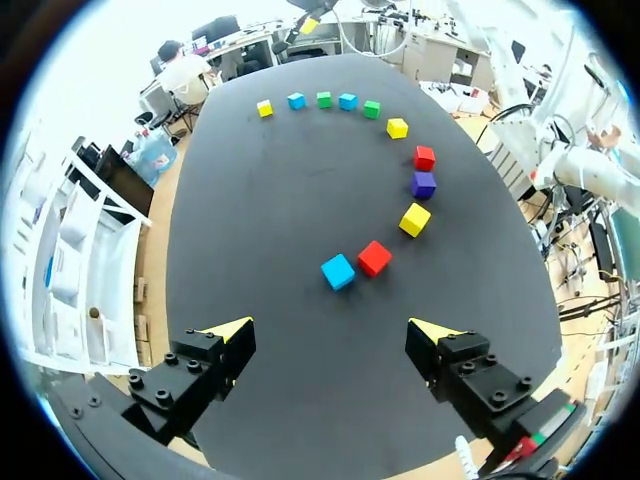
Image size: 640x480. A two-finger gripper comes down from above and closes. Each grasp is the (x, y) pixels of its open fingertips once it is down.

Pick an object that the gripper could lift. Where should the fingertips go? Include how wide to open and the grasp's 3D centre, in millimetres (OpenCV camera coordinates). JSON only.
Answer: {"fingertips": [[337, 103], [359, 107]], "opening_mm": 57, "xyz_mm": [43, -325, 412]}

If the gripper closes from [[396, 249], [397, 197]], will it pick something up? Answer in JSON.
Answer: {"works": false, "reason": "slips"}

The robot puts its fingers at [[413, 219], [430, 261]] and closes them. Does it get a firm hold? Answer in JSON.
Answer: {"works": false, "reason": "finger_hits_object"}

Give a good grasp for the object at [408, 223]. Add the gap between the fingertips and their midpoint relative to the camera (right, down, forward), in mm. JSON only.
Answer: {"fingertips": [[399, 213], [427, 233]], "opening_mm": 51, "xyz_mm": [120, -31, 286]}

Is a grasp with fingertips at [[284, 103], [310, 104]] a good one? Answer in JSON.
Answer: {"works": true}

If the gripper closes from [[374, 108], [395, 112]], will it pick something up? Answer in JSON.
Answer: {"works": false, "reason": "slips"}

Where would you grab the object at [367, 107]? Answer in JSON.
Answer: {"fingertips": [[360, 111], [383, 115]]}

